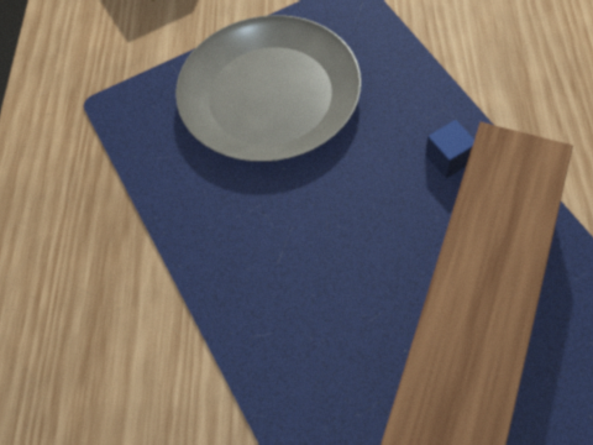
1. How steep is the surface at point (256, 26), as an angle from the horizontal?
34 degrees.
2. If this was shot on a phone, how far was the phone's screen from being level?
29 degrees.
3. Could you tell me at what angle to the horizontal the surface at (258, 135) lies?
0 degrees.
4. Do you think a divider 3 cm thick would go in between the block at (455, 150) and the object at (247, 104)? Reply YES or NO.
YES.
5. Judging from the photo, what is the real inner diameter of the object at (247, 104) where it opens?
15 cm.
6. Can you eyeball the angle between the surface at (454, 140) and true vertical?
90 degrees.
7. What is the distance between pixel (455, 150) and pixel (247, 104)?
18 cm.
